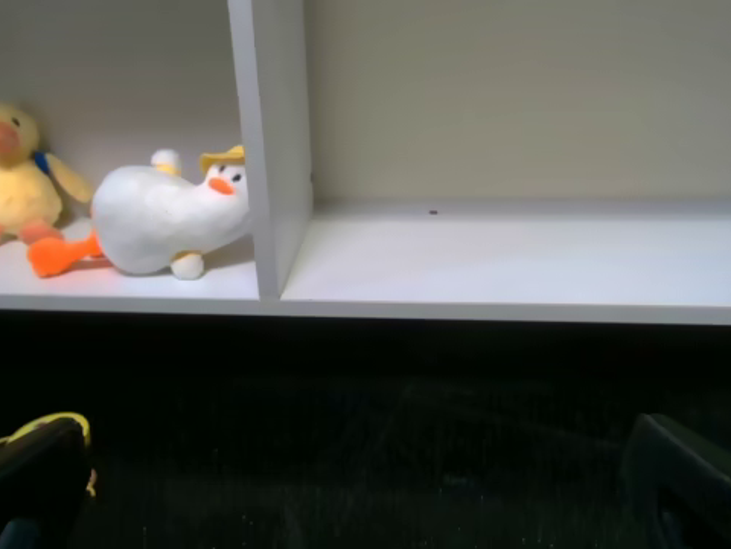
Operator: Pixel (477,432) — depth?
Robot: 33.8 cm.
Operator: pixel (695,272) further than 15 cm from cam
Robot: Yes.
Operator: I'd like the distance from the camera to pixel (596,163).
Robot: 48.3 cm.
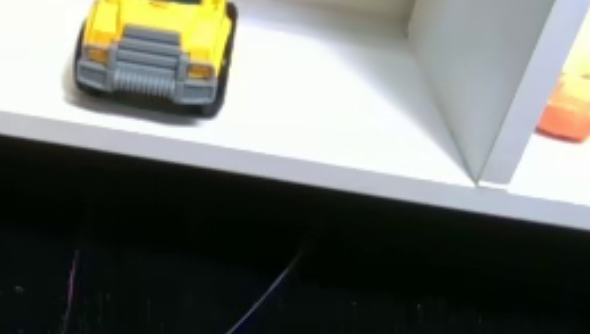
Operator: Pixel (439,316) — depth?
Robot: 38.4 cm.
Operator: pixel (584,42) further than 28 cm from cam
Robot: Yes.
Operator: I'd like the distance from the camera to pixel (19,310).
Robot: 31.4 cm.
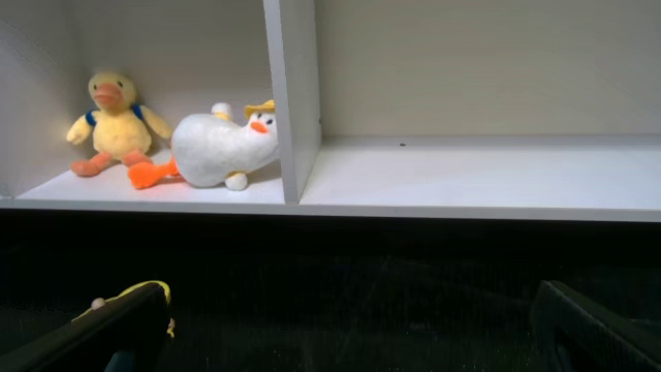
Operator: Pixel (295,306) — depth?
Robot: 32.7 cm.
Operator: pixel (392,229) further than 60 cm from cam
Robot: No.
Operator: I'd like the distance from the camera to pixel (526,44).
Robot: 42.5 cm.
